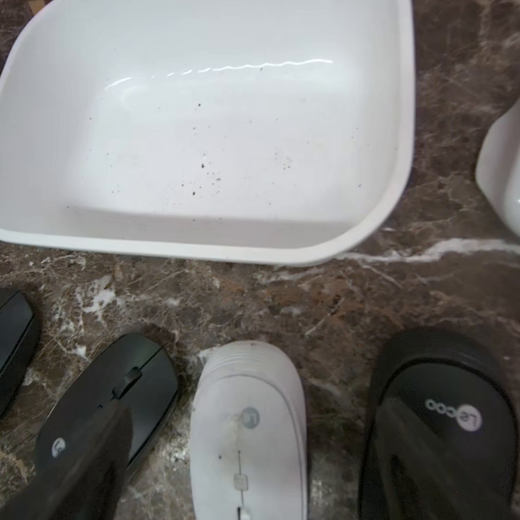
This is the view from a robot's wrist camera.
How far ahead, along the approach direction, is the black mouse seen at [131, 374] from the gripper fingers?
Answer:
About 67 mm, forward only.
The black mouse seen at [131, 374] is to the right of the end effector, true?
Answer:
Nope.
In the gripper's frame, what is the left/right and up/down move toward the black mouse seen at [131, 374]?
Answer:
The gripper should go 68 mm left and 58 mm down.
